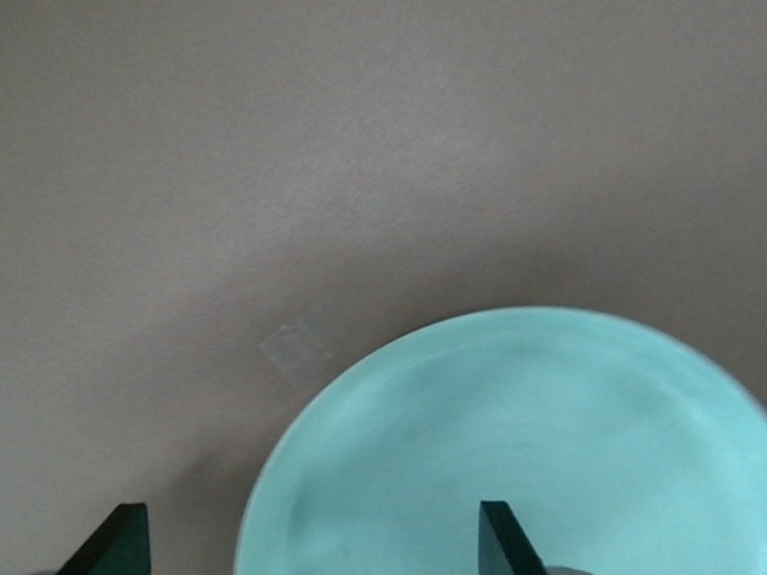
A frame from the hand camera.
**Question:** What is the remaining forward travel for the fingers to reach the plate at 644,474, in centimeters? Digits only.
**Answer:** 2.2

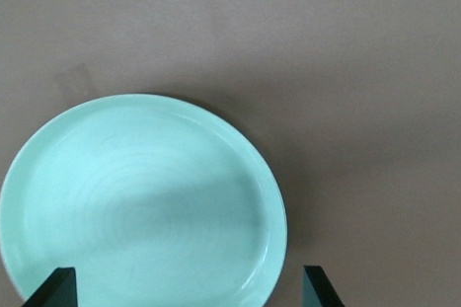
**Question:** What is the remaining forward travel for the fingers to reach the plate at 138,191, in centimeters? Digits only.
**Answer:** 9.2

